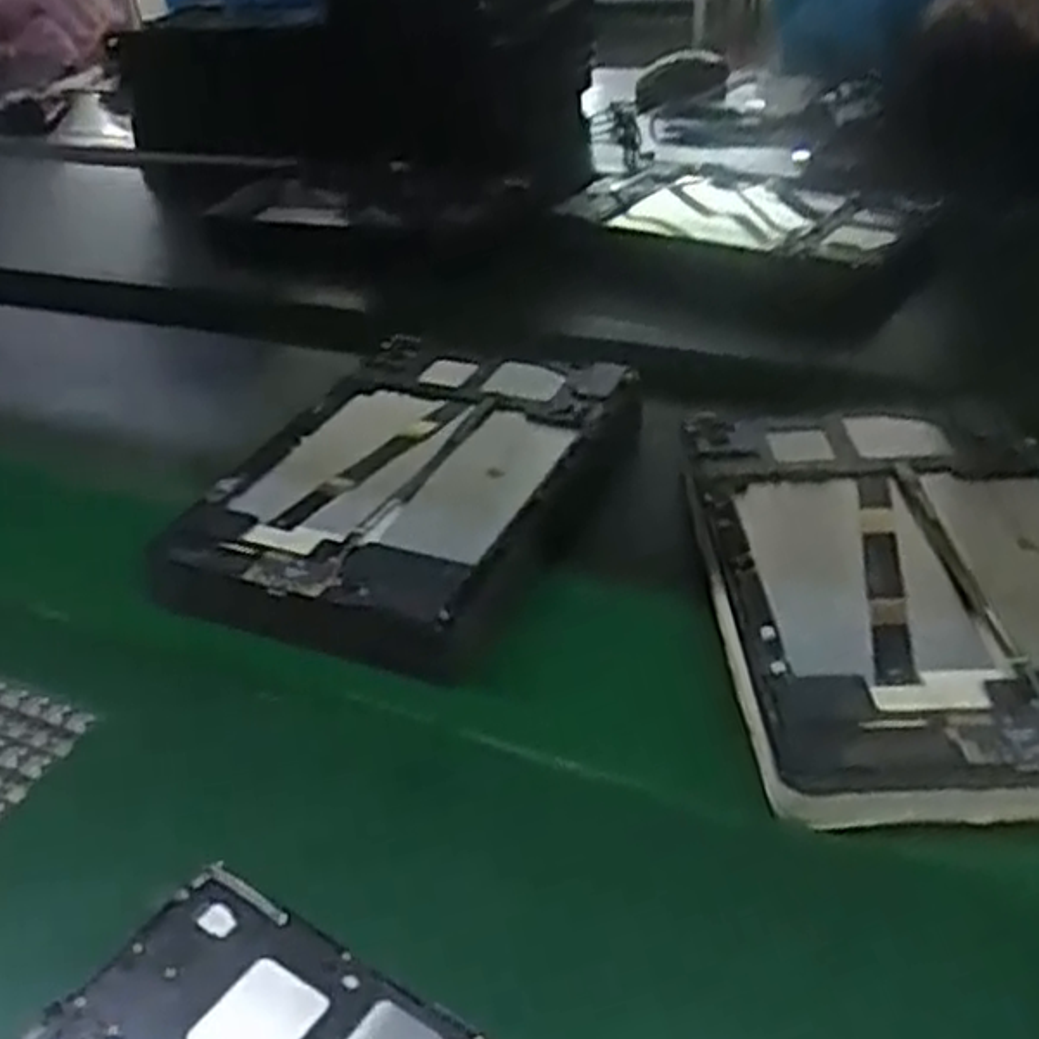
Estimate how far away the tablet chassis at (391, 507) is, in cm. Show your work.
Edges: (150, 587), (635, 373)
Physical size ≈ 25.9 cm
Apparent size = sqrt((635 - 150)^2 + (587 - 373)^2) = 530 px
Focal length ≈ 1170 px
Distance = focal length * physical size / apparent size = 1170 * 25.9 / 530 = 57.2 cm
